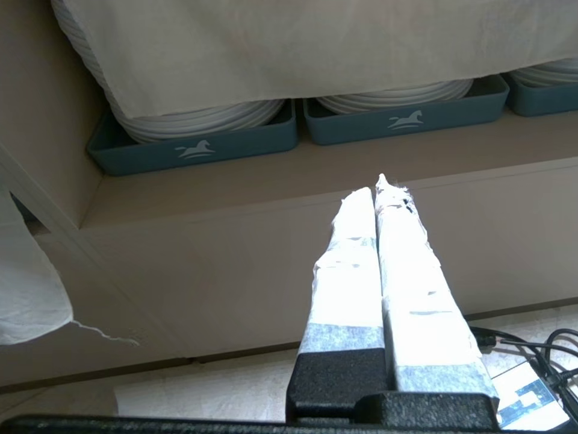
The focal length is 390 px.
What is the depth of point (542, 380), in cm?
63.2
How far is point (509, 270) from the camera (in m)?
0.600
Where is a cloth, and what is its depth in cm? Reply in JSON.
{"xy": [192, 55], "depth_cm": 38.2}
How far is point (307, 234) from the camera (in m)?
0.480
